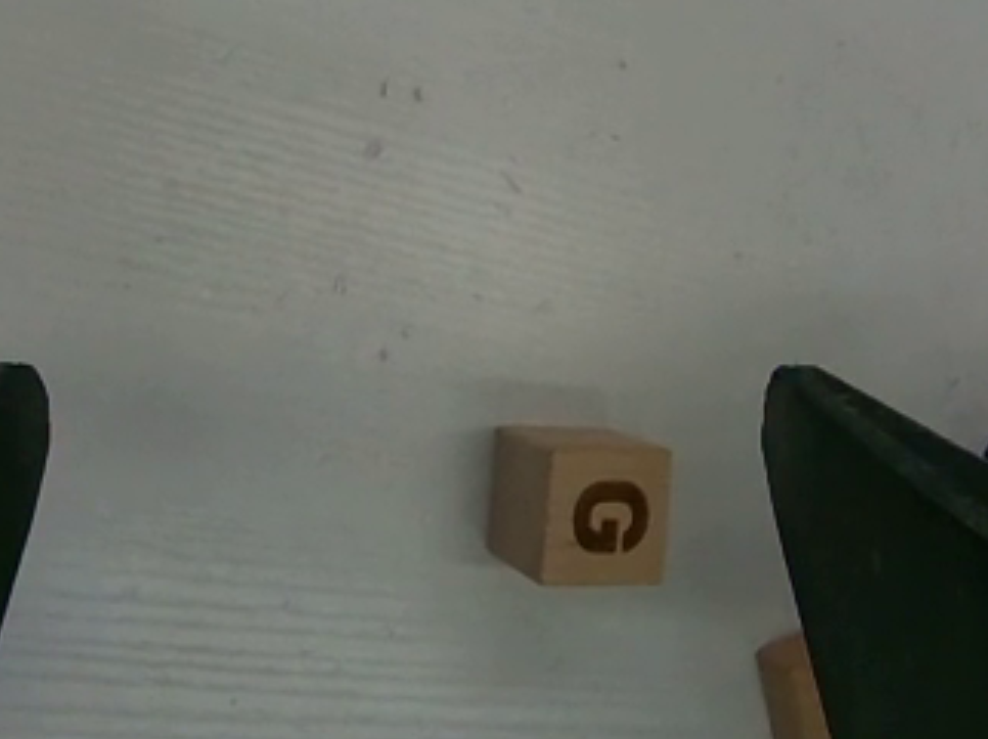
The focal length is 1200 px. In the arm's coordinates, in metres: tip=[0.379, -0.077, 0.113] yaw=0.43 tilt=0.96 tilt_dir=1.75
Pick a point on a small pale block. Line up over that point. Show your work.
Small pale block: at (578, 516)
Going straight down, the gripper lands at: (235, 403)
Offset right in the image ~ 0.068 m
Offset up in the image ~ -0.024 m
Image right, in the arm's axes = (cos(yaw), sin(yaw)) = (cos(0.43), sin(0.43)) = (0.909, 0.417)
Image up, in the arm's axes = (-sin(yaw), cos(yaw)) = (-0.417, 0.909)
Move = offset right * image right + offset up * image up = 0.068 * (0.909, 0.417) + (-0.024) * (-0.417, 0.909) = (0.072, 0.007) m
Target = tip + move = (0.379, -0.077) + (0.072, 0.007) = (0.451, -0.070) m
Distance to move = sqrt(0.072**2 + 0.007**2) = 0.072 m
Lined up to begin with (within 0.02 m)? 0.072 >= 0.02, so no
